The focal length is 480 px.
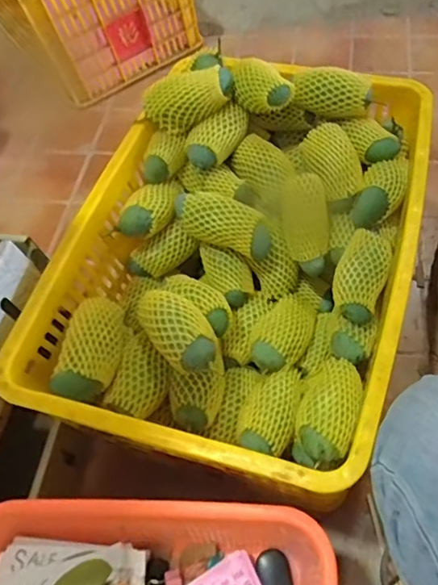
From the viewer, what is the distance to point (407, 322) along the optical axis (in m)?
0.84

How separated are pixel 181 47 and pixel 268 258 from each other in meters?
0.90

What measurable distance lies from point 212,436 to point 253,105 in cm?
47.7

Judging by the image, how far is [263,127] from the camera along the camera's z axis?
78.6 cm

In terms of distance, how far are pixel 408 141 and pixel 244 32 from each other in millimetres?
842

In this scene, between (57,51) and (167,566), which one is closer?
(167,566)

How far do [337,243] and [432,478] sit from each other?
411 mm

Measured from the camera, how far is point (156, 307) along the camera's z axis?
602 mm

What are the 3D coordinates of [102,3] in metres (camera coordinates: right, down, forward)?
(-0.261, -0.678, 1.134)

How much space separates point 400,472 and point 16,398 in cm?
40.3

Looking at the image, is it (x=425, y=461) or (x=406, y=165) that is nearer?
(x=425, y=461)

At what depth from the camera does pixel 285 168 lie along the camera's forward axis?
0.71m

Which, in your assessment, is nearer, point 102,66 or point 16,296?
point 16,296

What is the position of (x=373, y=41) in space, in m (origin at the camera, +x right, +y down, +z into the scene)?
(0.466, -0.748, 1.333)

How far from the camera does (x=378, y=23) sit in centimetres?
134.4

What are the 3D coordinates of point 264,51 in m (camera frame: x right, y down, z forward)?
(0.139, -0.702, 1.345)

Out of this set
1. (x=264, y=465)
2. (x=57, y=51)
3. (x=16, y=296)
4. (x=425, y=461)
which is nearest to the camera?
(x=425, y=461)

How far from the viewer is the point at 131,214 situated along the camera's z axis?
684 mm

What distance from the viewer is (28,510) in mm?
543

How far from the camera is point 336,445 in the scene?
546mm

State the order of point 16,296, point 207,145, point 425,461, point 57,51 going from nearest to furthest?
point 425,461, point 16,296, point 207,145, point 57,51

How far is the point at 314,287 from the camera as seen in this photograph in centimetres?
74.4

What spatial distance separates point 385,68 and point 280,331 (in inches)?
35.83
